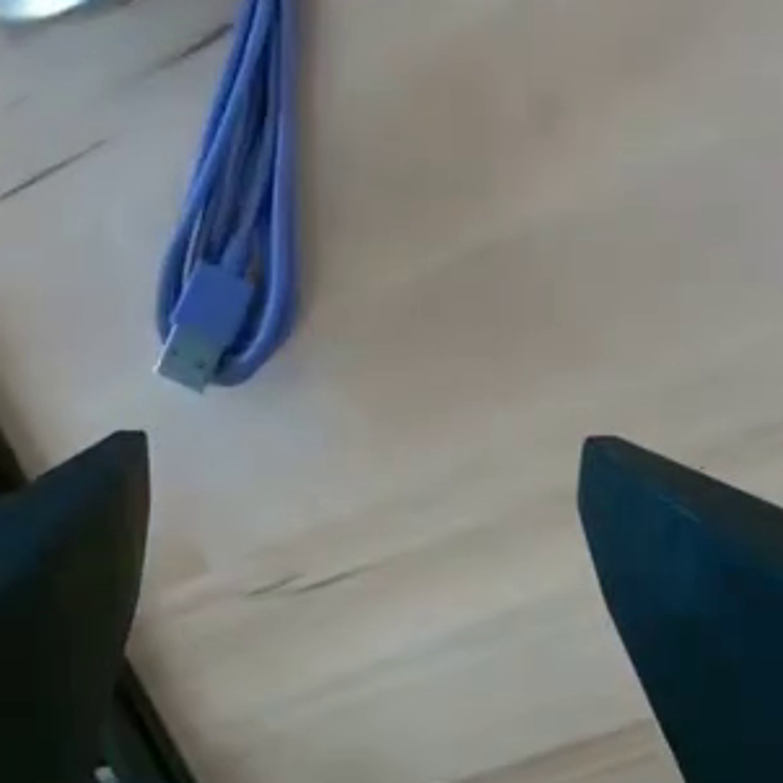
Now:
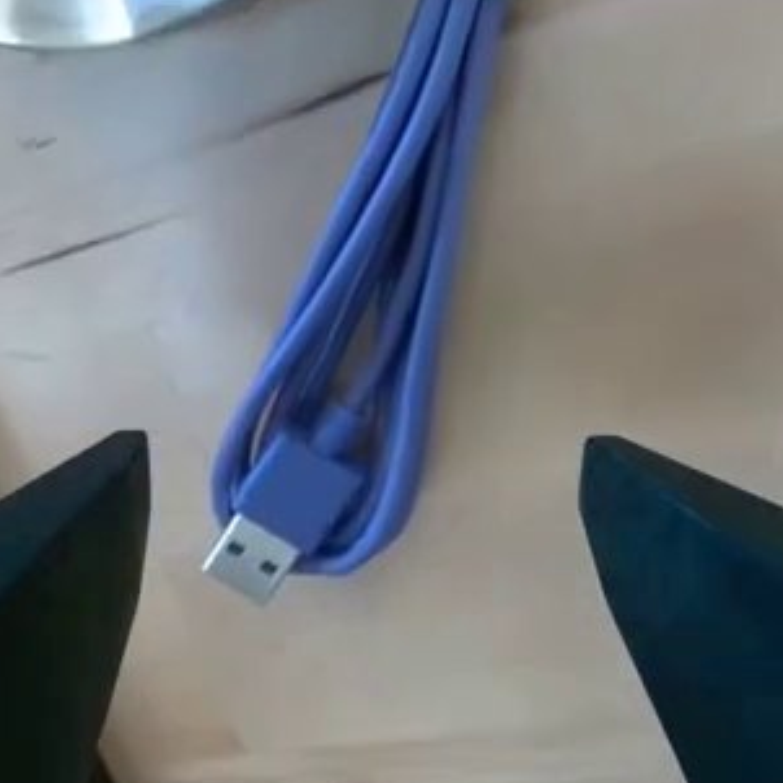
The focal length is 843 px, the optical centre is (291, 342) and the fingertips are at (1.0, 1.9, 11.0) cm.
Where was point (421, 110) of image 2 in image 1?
[255, 29]
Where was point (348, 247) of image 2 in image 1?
[221, 130]
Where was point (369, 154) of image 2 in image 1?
[226, 66]
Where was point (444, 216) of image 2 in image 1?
[280, 98]
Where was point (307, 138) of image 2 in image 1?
[191, 76]
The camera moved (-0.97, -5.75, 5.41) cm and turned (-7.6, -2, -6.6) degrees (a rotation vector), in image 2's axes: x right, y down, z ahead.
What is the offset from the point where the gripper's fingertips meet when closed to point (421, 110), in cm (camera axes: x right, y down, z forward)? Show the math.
In image 1: (255, 29)
Lens distortion: small
Corrected for the turn = (255, 29) rotated by (7.6, 2, 6.6) degrees = (328, -106)
Disparity in y = -106 − 110 = -216 px
Pixels from centre = -106 − 342 = -448 px
Depth = (focal length × move down − pixels from centre × move ahead) / disparity = (843 × (-5.75) − (-448) × 5.41) / (-216) = (-4847.25 − (-2423.68)) / (-216) = -2423.57 / (-216) = 11.2 cm
Right of the camera = (x − centre x) × depth / focal length = (421 − 291) × 11.2 / 843 = 1.7 cm
Down from the camera = (y − centre y) × depth / focal length = (110 − 342) × 11.2 / 843 = -3.1 cm
From the fingertips = (right, down, depth) − fingertips = (1.7, -3.1, 11.2) − (1.0, 1.9, 11.0) = (0.7, -5.0, 0.2) cm
Between the fingers? no
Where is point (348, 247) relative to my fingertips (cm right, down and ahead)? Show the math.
In image 1: (221, 130)
Lens distortion: small
Corrected for the turn = (221, 130) rotated by (7.6, 2, 6.6) degrees = (281, 2)
Disparity in y = 2 − 247 = -245 px
Pixels from centre = 2 − 342 = -340 px
Depth = (focal length × move down − pixels from centre × move ahead) / disparity = (843 × (-5.75) − (-340) × 5.41) / (-245) = (-4847.25 − (-1839.4)) / (-245) = -3007.85 / (-245) = 12.3 cm
Right of the camera = (x − centre x) × depth / focal length = (348 − 291) × 12.3 / 843 = 0.8 cm
Down from the camera = (y − centre y) × depth / focal length = (247 − 342) × 12.3 / 843 = -1.4 cm
From the fingertips = (right, down, depth) − fingertips = (0.8, -1.4, 12.3) − (1.0, 1.9, 11.0) = (-0.2, -3.3, 1.3) cm
Between the fingers? no
